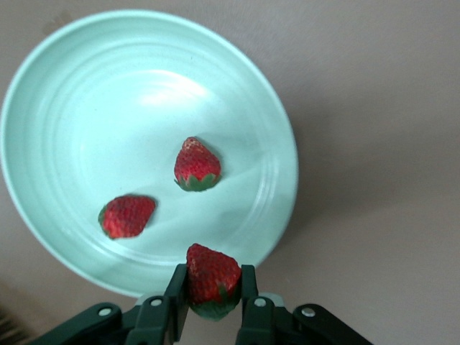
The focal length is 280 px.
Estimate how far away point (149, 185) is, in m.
0.21
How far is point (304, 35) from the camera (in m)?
0.18
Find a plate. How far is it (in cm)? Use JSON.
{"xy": [104, 103], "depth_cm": 19.2}
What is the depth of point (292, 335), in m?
0.10
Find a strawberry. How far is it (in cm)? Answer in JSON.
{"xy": [197, 168], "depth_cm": 17.4}
